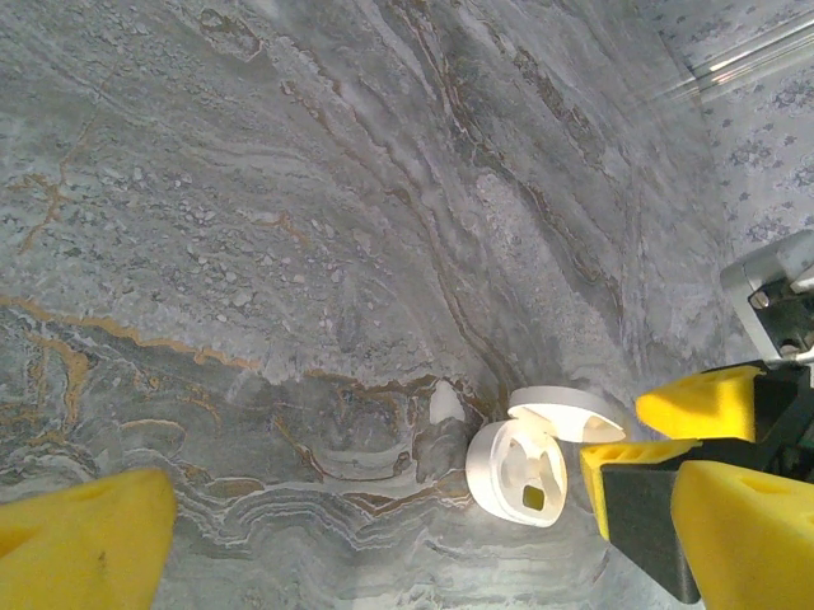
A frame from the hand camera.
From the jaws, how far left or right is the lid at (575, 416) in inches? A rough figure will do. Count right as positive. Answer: +3
